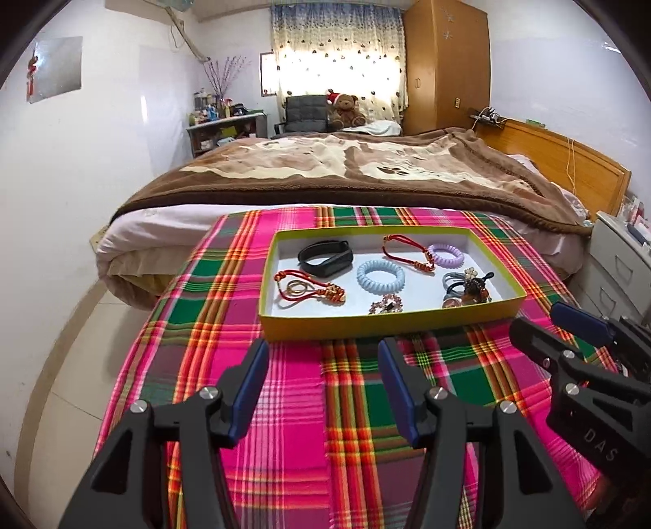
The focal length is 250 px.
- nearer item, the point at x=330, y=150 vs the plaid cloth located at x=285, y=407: plaid cloth located at x=285, y=407
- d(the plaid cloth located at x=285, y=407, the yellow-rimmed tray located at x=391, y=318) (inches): 4
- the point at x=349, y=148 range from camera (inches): 47
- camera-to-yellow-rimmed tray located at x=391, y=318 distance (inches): 8
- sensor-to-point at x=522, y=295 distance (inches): 8
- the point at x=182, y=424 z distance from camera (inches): 2
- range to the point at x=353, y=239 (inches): 13
